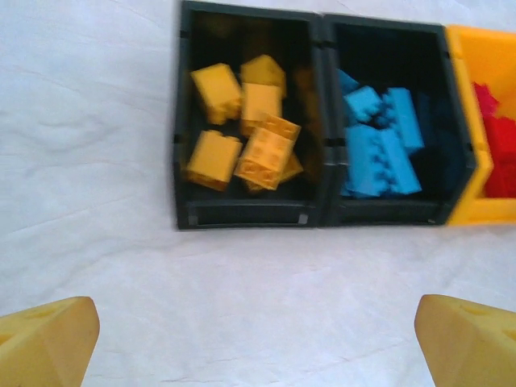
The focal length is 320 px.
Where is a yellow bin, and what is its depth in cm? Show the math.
Pixel: (482, 54)
Edge pixels: (481, 29), (481, 223)
Span in the image = 223 - 29 = 194 px
True span ≈ 18.2 cm
Distance from the camera = focal length · true span / span in the image = 320 · 18.2 / 194 = 30.0 cm
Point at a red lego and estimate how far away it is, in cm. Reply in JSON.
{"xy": [488, 104], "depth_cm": 34.1}
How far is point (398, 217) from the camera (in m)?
0.28
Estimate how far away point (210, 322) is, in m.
0.26
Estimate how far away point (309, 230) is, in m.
0.30
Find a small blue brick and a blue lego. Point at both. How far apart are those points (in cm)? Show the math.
Small blue brick: at (348, 85), depth ≈ 31.8 cm
Blue lego: at (364, 102), depth ≈ 30.5 cm
Gap across the image ≈ 2.5 cm
Depth gap = 31.8 - 30.5 = 1.3 cm
Distance = √(gap across the image² + depth gap²) = √(2.5² + 1.3²) = 2.8 cm
